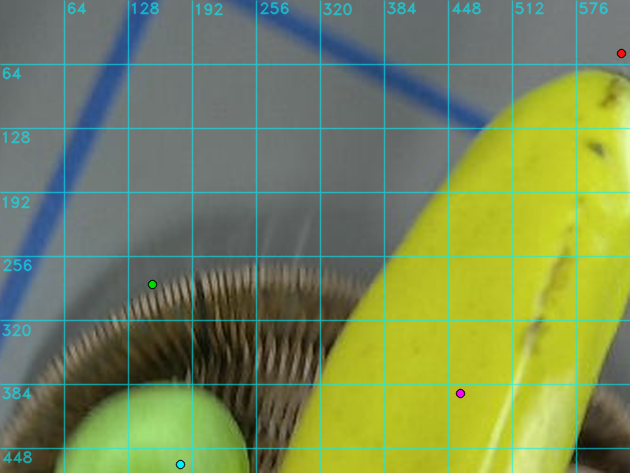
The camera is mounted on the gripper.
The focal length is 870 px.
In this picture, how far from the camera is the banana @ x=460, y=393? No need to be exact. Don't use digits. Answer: thirteen centimetres
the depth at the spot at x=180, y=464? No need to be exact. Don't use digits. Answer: twenty-nine centimetres
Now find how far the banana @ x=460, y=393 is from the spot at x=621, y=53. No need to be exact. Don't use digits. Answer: thirty-one centimetres
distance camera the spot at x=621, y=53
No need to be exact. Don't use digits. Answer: forty centimetres
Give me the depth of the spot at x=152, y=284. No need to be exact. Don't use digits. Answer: thirty-six centimetres
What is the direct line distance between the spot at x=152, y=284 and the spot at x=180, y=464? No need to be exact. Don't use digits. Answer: nine centimetres
